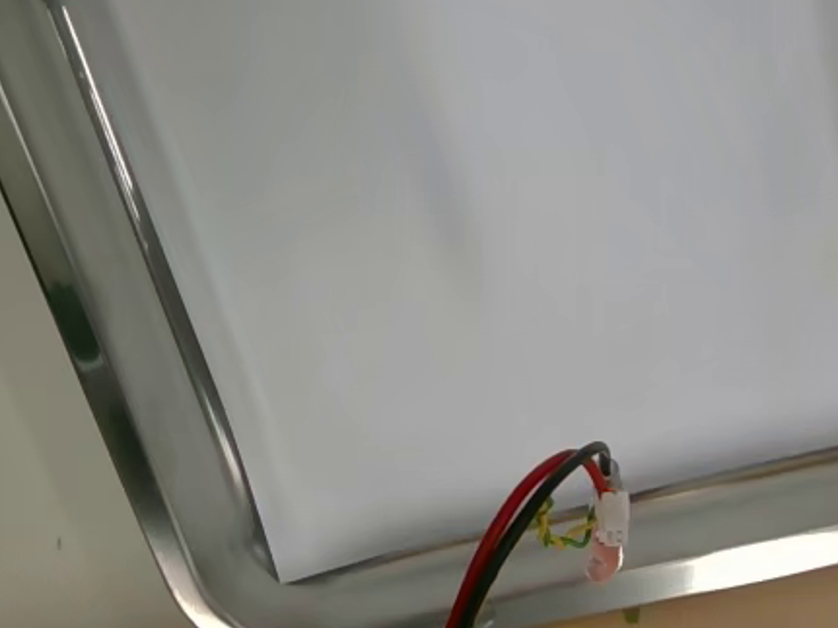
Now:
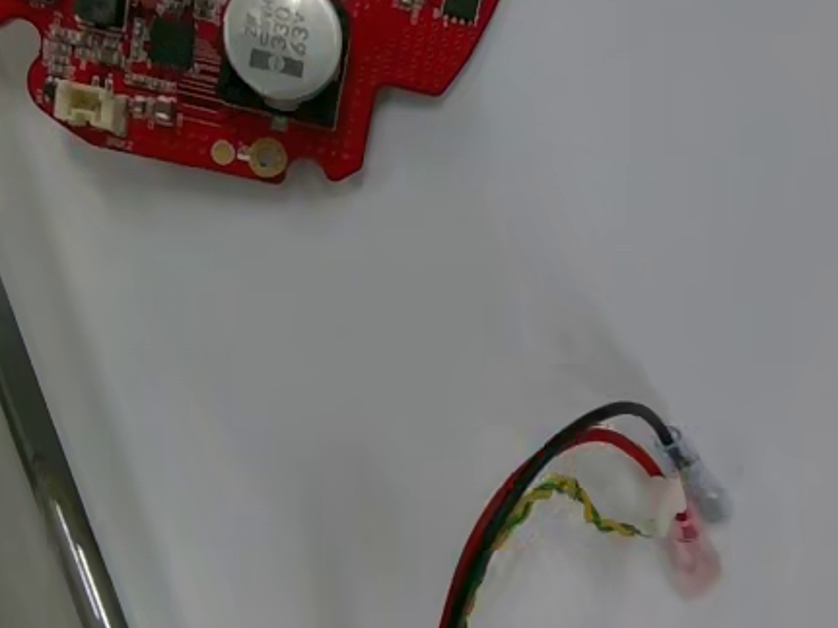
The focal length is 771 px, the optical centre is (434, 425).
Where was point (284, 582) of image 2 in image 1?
[233, 132]
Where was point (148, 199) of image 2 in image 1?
out of view
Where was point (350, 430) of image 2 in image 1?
[268, 14]
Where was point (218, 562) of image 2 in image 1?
[189, 120]
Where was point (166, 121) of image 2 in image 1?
out of view
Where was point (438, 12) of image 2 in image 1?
out of view
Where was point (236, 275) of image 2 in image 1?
out of view
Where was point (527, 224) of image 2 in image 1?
out of view
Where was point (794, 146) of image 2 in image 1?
out of view
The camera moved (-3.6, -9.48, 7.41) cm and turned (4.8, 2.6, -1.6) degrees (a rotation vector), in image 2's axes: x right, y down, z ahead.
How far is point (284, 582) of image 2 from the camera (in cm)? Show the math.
Same point in image 1: (233, 132)
Lens distortion: small
Without the rotation = (233, 132) rotated by (-4.8, -2.6, 1.6) degrees = (209, 195)
Parallax in y = 195 - 582 = -387 px
Pixels from centre = 195 - 425 = -230 px
Depth = (focal length × move down - pixels from centre × move ahead) / parallax = (771 × (-9.48) - (-230) × 7.41) / (-387) = (-7309.08 - (-1704.3)) / (-387) = -5604.78 / (-387) = 14.5 cm
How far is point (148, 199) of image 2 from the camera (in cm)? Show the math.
Same point in image 1: out of view, so can't triangulate
Depth by eye ≈ 13.0 cm
